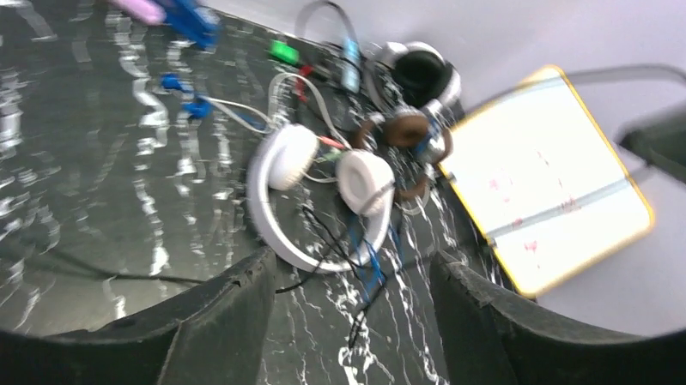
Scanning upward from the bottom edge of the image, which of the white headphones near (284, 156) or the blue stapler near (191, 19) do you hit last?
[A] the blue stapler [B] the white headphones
A
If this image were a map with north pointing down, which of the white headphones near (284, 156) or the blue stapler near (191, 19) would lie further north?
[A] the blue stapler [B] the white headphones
B
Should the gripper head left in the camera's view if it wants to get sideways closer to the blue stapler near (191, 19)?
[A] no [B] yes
B
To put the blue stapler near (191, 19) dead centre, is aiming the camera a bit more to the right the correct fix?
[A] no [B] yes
A
